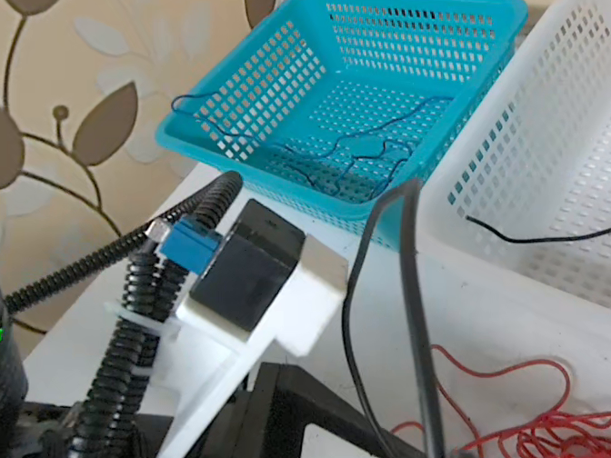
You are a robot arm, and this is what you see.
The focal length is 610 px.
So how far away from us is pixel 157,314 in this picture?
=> Depth: 21.5 centimeters.
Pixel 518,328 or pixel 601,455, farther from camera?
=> It's pixel 518,328.
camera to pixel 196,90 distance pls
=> Its depth is about 71.0 centimeters.
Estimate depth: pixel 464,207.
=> It's roughly 44.9 centimeters from the lens.
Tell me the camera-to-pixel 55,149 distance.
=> It's 78.7 centimeters away.
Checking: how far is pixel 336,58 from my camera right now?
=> Pixel 336,58 sits about 77.3 centimeters away.
